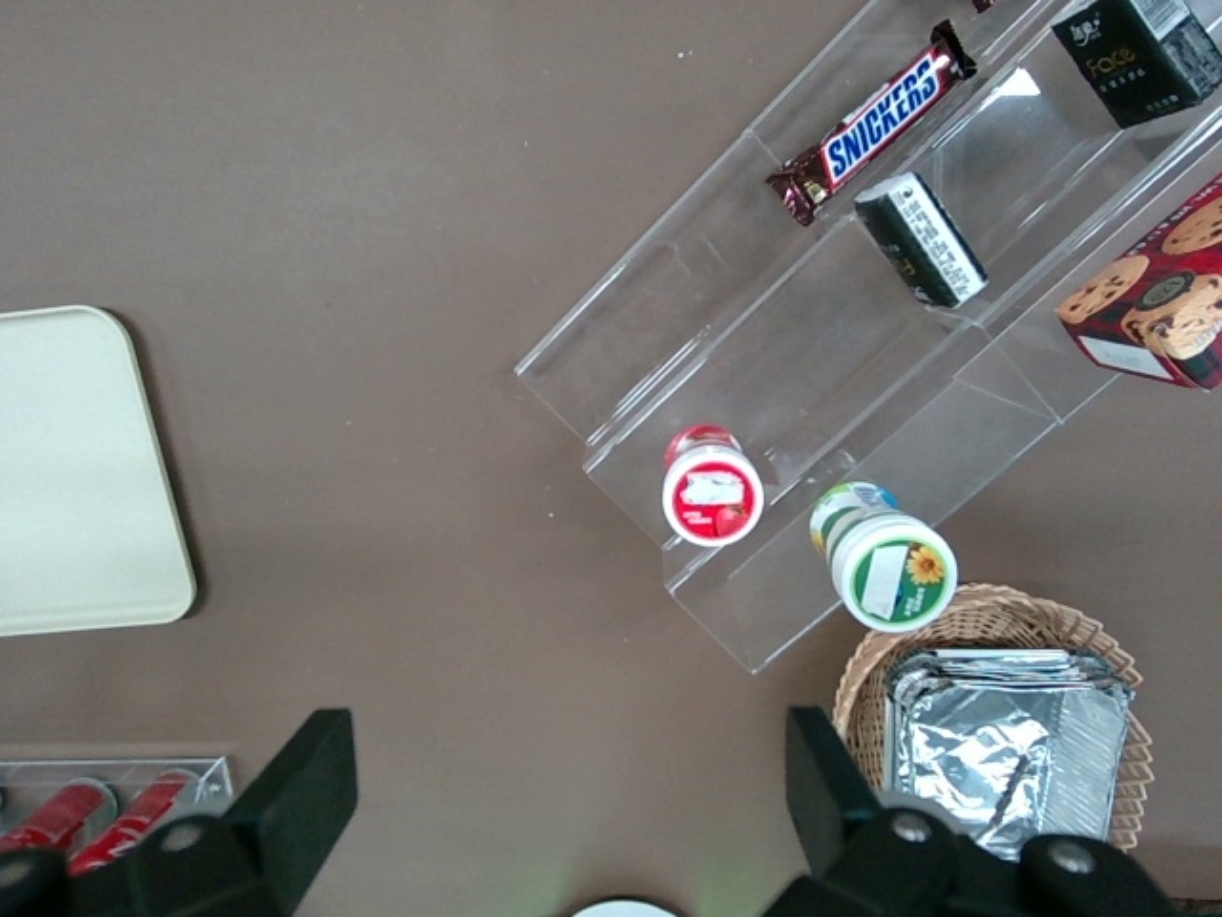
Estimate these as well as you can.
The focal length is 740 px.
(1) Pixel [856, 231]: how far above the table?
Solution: Approx. 8.7 cm
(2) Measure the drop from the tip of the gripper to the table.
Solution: Approx. 42.2 cm
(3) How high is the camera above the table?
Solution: Approx. 55.9 cm
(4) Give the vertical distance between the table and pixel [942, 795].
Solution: Approx. 6.9 cm
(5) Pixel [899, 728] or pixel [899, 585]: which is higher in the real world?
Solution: Pixel [899, 585]
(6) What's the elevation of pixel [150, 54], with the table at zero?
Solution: Approx. 0.0 cm
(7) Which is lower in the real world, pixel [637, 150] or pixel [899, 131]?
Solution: Pixel [637, 150]
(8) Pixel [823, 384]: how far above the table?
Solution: Approx. 8.5 cm
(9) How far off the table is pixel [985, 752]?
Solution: Approx. 6.9 cm
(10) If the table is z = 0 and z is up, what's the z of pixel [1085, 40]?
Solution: Approx. 11.4 cm
